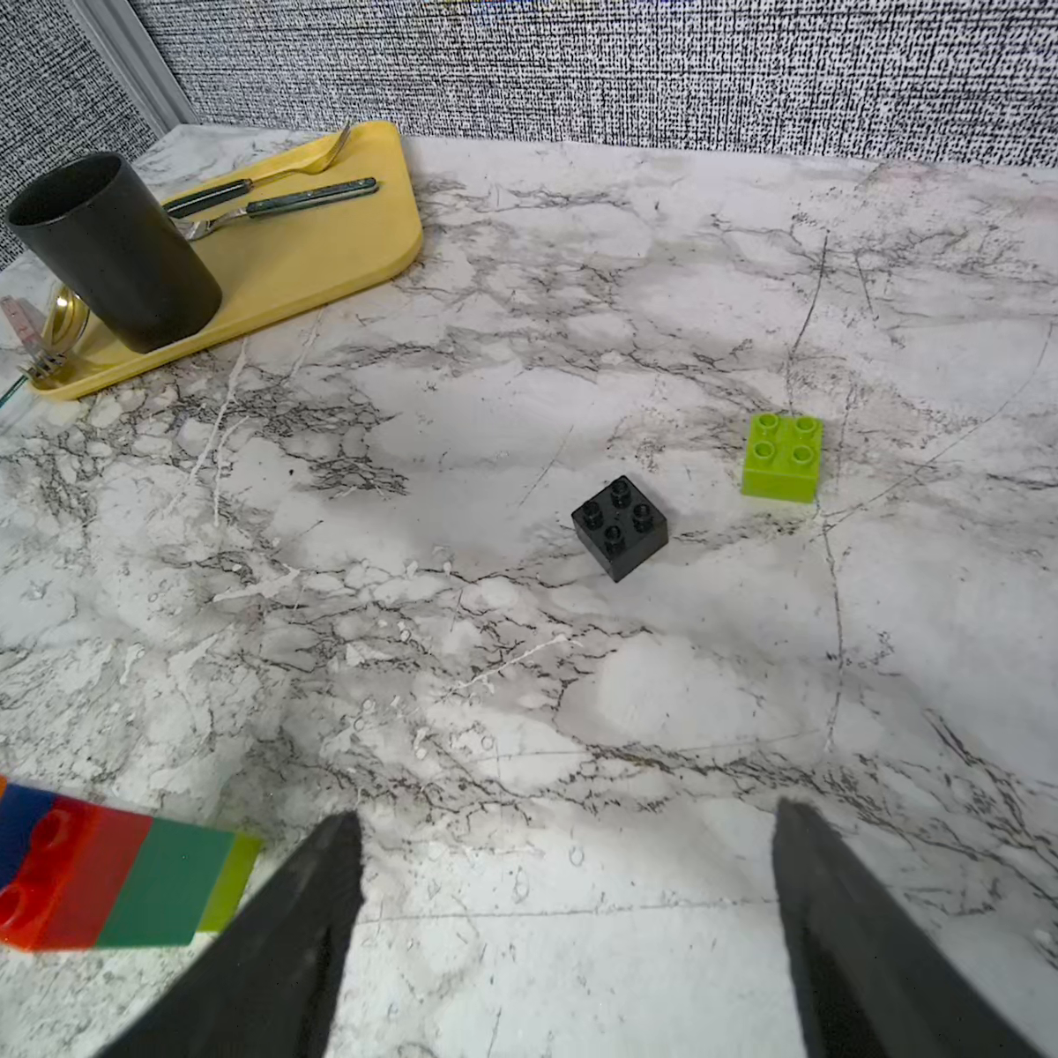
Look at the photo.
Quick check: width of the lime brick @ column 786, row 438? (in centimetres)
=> 3.2 cm.
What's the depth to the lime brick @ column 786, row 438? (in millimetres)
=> 272 mm.
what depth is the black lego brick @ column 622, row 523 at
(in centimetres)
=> 26.8 cm.
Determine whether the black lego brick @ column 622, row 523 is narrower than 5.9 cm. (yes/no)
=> Yes.
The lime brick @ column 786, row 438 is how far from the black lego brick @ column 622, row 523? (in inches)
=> 3.3 in.
